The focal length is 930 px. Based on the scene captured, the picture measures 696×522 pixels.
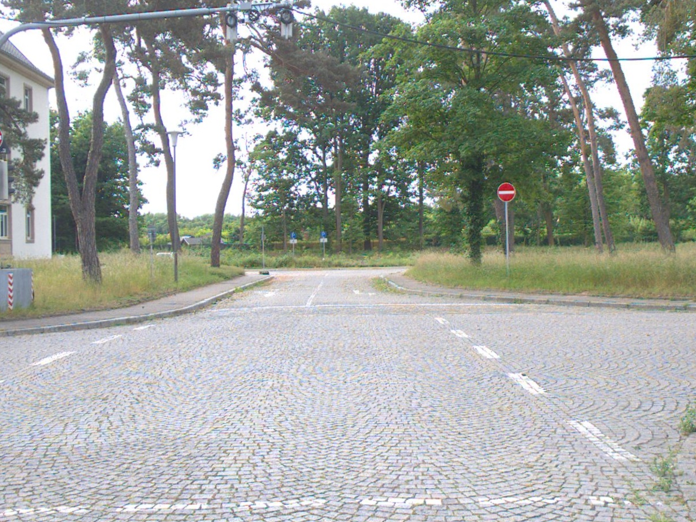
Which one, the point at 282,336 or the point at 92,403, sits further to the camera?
the point at 282,336

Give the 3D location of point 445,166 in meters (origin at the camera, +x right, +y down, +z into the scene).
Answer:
(3.43, -3.16, 32.67)

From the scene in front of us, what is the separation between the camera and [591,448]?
689cm

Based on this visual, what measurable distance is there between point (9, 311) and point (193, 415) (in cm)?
1392

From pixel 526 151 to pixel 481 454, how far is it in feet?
92.1

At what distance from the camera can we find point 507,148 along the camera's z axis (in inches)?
1381

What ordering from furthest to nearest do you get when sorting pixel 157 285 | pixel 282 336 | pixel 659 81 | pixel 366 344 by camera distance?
1. pixel 157 285
2. pixel 659 81
3. pixel 282 336
4. pixel 366 344

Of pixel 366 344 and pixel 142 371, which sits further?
pixel 366 344

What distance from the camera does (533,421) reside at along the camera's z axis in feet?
26.4

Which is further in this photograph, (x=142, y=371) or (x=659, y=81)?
(x=659, y=81)

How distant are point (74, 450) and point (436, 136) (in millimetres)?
30091

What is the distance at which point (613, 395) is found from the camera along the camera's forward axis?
940 cm

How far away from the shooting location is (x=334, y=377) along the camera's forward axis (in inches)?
424

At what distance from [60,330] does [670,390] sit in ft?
45.3

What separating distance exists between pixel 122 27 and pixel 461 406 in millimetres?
17881

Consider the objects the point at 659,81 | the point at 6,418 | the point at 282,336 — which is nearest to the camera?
the point at 6,418

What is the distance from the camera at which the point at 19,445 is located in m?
7.61

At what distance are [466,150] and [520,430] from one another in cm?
2469

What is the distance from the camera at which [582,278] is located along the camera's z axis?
2750cm

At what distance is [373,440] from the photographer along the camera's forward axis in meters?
7.49

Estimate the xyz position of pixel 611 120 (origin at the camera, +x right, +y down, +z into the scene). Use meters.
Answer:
(18.37, -9.32, 64.43)

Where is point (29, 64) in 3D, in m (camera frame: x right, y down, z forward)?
(-20.34, -11.95, 59.65)

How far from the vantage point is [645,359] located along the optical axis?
1211 cm
